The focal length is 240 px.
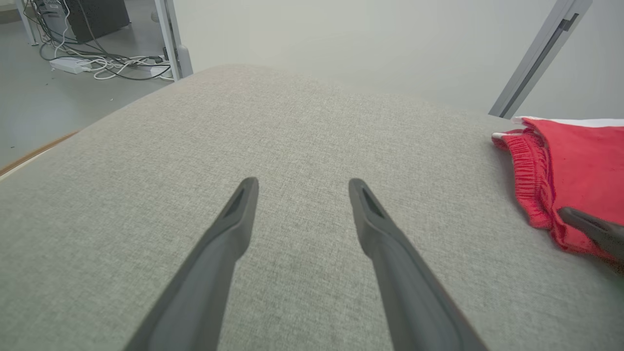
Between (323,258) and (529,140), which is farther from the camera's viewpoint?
(529,140)

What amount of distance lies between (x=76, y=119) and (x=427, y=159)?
1173 mm

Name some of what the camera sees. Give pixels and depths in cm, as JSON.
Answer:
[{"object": "garment", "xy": [580, 170], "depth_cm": 17.9}]

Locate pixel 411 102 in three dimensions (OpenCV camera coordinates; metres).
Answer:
(0.147, -0.099, 0.355)

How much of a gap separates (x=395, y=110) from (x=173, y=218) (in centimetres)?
28.3

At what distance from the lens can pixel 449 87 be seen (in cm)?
61.2

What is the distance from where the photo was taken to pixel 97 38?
1367mm

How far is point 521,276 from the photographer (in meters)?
0.153

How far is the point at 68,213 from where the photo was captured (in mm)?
167

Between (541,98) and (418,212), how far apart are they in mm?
653

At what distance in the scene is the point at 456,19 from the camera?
52.2 cm

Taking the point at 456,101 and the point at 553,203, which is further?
the point at 456,101

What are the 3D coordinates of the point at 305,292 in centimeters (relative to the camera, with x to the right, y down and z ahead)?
(-0.4, 7.3, 14.0)

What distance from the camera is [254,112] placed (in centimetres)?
27.9

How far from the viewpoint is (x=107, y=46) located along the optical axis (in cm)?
129.1

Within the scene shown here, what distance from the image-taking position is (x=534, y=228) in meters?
0.182

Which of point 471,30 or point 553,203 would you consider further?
point 471,30

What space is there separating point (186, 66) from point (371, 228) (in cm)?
99.4
